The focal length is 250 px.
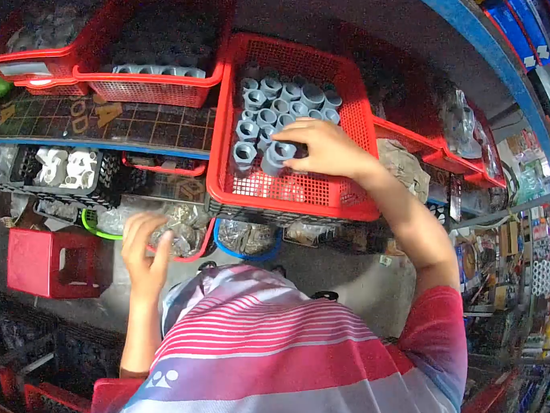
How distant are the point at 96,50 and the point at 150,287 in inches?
18.33

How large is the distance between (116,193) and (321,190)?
65.2 cm

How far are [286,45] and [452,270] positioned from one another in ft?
1.651

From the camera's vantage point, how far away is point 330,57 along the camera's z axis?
446 mm

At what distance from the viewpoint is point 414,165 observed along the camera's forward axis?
527 millimetres

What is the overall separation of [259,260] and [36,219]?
4.253 feet

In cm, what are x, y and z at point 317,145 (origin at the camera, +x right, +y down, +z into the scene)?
(5.6, -7.7, 30.7)

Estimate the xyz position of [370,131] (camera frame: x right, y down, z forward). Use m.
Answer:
(0.176, -0.133, 0.410)

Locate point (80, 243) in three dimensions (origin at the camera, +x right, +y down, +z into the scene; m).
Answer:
(-0.909, 0.181, 0.887)

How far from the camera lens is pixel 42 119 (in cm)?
33.5

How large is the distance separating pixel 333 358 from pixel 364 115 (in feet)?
1.319

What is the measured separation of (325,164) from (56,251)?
1.022 metres

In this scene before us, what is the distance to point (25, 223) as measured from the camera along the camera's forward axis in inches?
31.50

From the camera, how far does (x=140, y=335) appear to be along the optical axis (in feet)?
0.905

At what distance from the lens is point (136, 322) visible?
0.274 m

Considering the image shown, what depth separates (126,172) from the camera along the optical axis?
72.3cm

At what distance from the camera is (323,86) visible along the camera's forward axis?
17.58 inches

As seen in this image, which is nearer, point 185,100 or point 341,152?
point 341,152

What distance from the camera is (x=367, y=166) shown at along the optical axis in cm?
30.3
